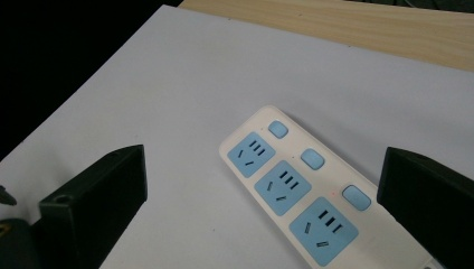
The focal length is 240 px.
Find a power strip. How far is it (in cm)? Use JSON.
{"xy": [302, 194], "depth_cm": 18.2}
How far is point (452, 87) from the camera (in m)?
0.209
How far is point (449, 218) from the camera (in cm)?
6.5
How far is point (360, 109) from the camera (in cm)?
23.0
